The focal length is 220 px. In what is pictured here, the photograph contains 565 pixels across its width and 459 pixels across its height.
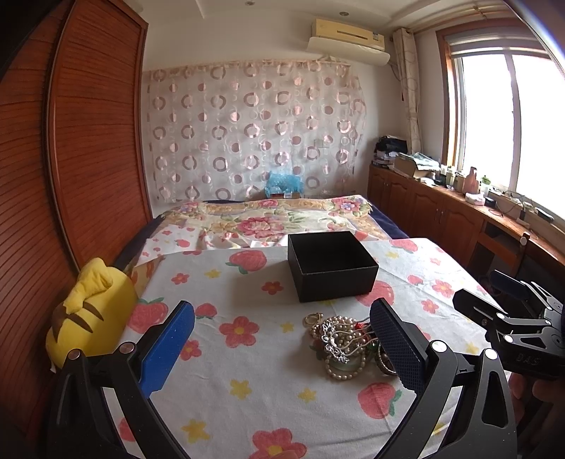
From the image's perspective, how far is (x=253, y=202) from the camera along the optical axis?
5.025ft

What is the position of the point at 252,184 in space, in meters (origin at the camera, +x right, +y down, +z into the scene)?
(-0.306, -0.576, 2.165)

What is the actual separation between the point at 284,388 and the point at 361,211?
4.537ft

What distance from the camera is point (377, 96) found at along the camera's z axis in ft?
6.060

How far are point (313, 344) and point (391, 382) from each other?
0.116 metres

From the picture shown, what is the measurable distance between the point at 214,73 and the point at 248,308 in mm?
2216

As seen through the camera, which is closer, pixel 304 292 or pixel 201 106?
pixel 304 292

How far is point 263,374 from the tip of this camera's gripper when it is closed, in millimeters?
154

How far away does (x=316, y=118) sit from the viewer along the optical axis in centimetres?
192.2

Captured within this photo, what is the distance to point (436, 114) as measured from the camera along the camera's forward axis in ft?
4.699

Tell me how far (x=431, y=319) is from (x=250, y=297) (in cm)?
30.3

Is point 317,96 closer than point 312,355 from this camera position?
No

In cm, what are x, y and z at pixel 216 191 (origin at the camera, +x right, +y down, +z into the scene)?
(-67.6, -50.3, 213.6)

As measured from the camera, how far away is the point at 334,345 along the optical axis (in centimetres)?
23.9

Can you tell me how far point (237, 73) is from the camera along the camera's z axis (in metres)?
1.613

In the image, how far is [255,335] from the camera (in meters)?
0.272

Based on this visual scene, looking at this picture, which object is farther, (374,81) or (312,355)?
(374,81)

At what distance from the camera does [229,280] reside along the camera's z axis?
376mm

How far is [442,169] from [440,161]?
0.166 meters

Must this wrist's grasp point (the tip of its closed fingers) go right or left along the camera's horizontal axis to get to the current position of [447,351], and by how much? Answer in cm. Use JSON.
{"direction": "right", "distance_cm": 6.2}

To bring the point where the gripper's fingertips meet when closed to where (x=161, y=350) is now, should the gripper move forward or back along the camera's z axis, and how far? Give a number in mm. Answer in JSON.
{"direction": "back", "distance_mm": 59}

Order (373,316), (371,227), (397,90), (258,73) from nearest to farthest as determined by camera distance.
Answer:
(373,316) < (371,227) < (258,73) < (397,90)

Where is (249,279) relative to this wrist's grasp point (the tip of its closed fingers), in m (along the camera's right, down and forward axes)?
(-0.058, 0.035, 0.252)

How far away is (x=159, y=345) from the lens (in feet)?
0.230

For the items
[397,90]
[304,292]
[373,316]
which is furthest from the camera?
[397,90]

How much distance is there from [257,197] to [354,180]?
3.556ft

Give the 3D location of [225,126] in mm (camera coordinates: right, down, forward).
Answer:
(-549, -1098, 1851)
